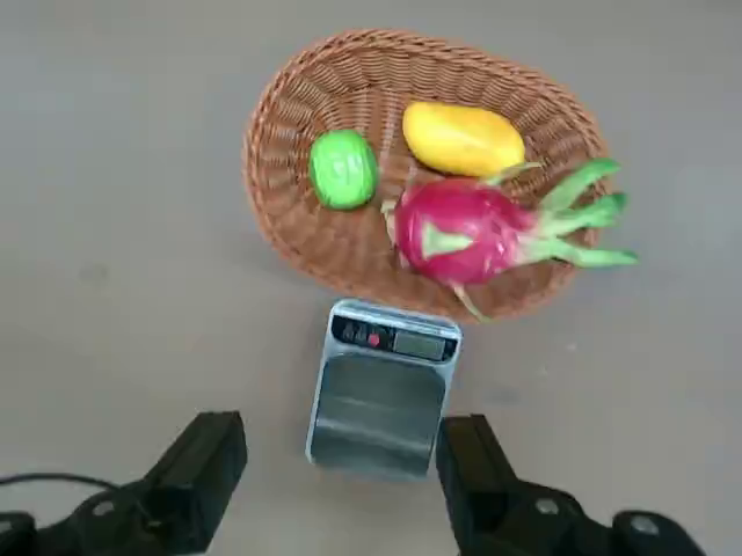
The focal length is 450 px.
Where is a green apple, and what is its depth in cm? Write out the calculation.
Pixel: (343, 168)
Endpoints: (343, 130), (343, 210)
Apparent size = 210 - 130 = 80 px
Actual size ~ 7.3 cm
Distance from the camera = focal length * actual size / apparent size = 450 * 7.3 / 80 = 41.1 cm
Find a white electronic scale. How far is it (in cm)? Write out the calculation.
Pixel: (383, 392)
Endpoints: (317, 378), (447, 404)
Apparent size = sqrt((447 - 317)**2 + (404 - 378)**2) = 133 px
Actual size ~ 14.9 cm
Distance from the camera = focal length * actual size / apparent size = 450 * 14.9 / 133 = 50.4 cm
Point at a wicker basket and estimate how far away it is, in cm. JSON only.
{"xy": [290, 152], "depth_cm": 46.6}
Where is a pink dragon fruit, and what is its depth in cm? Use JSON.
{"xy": [463, 232], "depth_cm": 37.0}
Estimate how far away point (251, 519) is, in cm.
56.6
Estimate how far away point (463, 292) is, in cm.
41.2
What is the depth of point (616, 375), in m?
0.52
